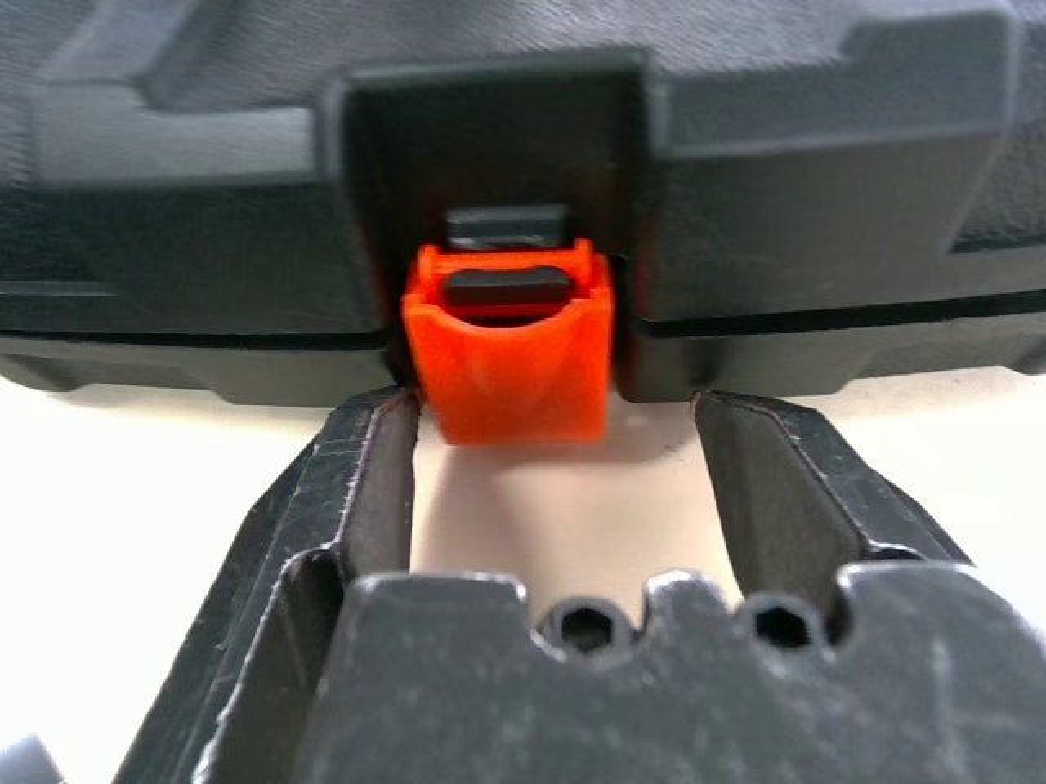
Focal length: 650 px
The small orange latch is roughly 2.6 cm across.
